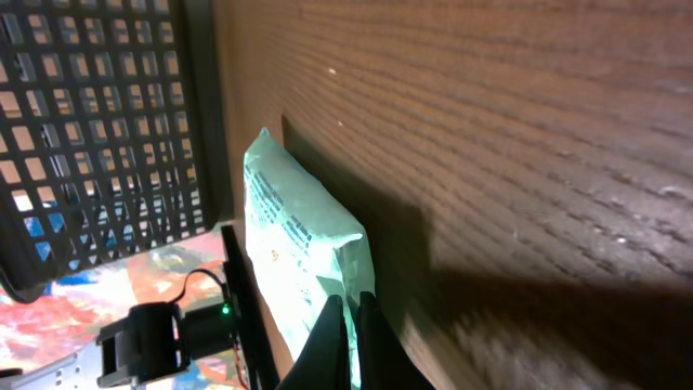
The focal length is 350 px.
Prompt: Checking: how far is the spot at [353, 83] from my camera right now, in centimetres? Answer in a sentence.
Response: The camera is separated from the spot at [353, 83] by 10.1 cm.

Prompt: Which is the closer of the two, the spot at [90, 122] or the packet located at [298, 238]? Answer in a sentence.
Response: From the camera's viewpoint, the closer of the spot at [90, 122] and the packet located at [298, 238] is the packet located at [298, 238].

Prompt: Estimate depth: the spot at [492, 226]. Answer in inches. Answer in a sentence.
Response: The distance from the camera to the spot at [492, 226] is 2.5 in.

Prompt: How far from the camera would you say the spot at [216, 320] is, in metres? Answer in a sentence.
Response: Seen from the camera, the spot at [216, 320] lies at a depth of 0.081 m.

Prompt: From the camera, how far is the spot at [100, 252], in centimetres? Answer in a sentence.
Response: The estimated depth of the spot at [100, 252] from the camera is 47.6 cm.

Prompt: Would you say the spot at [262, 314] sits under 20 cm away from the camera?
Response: No.

